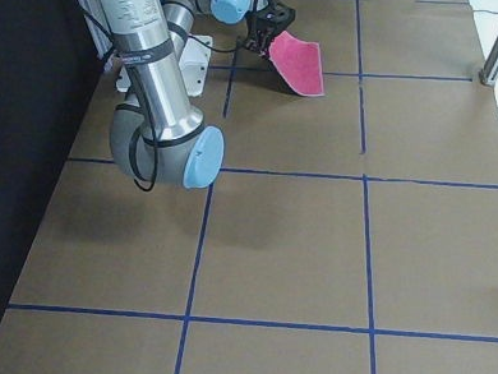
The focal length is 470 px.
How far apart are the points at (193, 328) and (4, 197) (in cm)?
58.2
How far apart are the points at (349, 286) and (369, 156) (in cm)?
38.6
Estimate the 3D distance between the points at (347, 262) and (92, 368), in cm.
59.2
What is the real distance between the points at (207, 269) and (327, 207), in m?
0.334
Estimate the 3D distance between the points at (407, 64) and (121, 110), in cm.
95.3
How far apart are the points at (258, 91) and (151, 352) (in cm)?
79.9
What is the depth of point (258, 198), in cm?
119.5
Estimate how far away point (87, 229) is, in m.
1.147
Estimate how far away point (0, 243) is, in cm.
116.5
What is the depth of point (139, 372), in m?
0.959
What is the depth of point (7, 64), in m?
1.103
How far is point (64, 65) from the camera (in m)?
1.415
